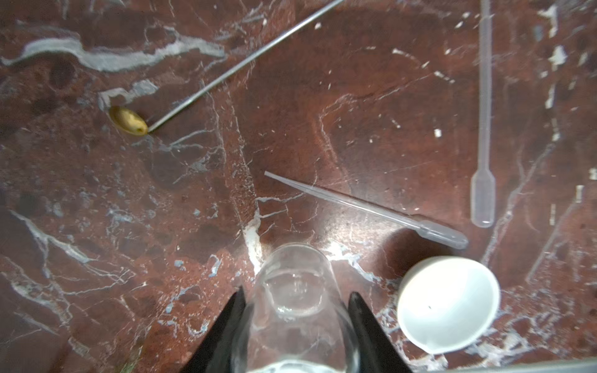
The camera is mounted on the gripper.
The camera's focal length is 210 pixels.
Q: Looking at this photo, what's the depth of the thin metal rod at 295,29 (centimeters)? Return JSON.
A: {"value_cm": 12.3}
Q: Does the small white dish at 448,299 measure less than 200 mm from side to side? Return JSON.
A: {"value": true}
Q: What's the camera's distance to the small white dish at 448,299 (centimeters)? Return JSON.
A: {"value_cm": 15.2}
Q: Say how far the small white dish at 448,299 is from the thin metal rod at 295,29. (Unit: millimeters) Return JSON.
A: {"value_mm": 200}
